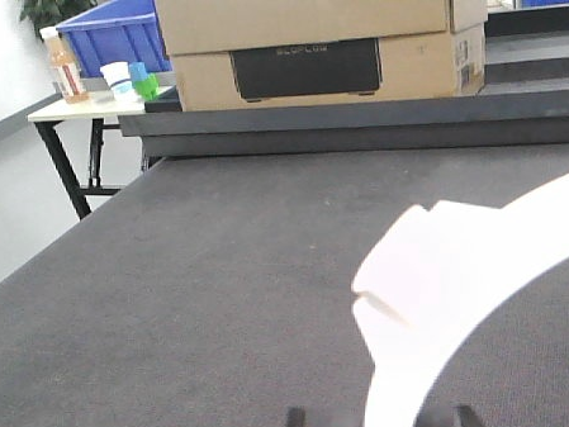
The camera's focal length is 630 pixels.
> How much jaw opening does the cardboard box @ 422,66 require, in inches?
3.3 in wide.
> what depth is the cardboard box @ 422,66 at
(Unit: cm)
That's 88.6 cm.
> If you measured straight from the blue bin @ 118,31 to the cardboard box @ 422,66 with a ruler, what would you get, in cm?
~102.6 cm
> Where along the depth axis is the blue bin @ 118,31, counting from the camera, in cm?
Roughly 156.2 cm from the viewpoint.
